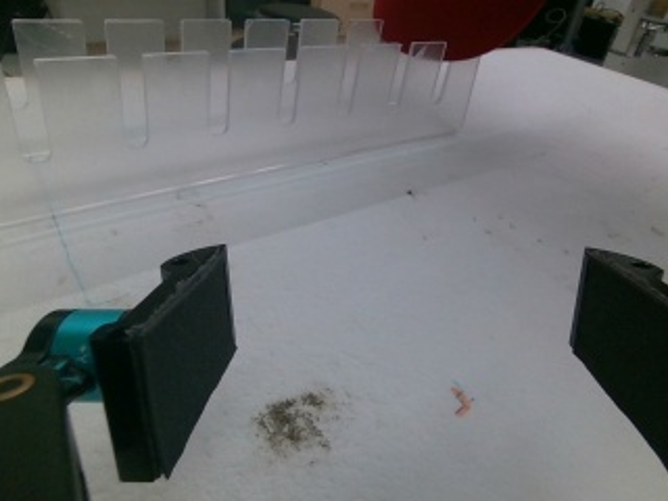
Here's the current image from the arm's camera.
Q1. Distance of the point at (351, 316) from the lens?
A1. 17.9 centimeters

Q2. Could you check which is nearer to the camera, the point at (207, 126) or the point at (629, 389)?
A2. the point at (629, 389)

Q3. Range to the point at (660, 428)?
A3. 7.3 centimeters

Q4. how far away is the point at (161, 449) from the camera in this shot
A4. 7.0 centimeters

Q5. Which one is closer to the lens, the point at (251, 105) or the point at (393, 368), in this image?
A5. the point at (393, 368)

